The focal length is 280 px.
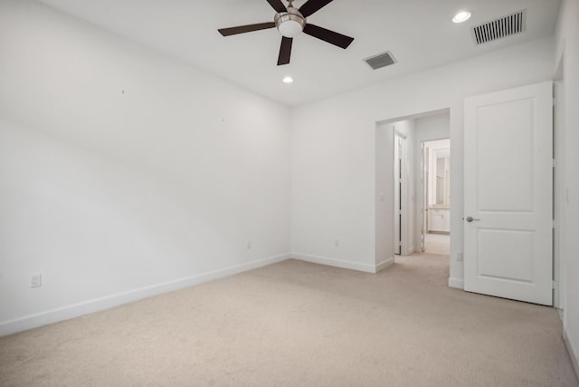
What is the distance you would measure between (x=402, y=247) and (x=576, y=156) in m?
3.97

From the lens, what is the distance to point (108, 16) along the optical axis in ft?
9.12

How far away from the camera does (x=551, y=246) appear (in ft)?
9.73

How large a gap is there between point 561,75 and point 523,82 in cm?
36

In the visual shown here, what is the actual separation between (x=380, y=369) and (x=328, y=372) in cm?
35

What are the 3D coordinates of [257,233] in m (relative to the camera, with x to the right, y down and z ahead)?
(-0.54, 0.66, 4.67)

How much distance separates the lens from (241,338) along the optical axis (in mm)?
2312

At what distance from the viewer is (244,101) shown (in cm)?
450

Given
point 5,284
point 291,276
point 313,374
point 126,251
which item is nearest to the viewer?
point 313,374

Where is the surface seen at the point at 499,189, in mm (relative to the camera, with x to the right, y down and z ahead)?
(2429, -42, 3234)

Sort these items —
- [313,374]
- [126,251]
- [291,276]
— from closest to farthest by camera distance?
[313,374], [126,251], [291,276]

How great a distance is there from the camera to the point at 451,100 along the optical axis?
3.67 m

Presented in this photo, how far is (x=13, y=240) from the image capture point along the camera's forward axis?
7.93ft

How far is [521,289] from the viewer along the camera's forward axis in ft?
10.2

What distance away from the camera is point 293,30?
7.72ft

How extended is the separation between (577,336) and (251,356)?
2209 mm

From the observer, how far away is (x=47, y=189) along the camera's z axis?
2598 millimetres

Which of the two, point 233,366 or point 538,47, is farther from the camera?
point 538,47

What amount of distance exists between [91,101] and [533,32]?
470cm

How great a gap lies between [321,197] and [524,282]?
9.53 ft

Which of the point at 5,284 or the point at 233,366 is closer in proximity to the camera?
the point at 233,366

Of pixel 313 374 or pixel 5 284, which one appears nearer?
pixel 313 374

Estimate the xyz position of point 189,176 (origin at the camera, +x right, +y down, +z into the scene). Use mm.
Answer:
(-1332, -229, 3730)
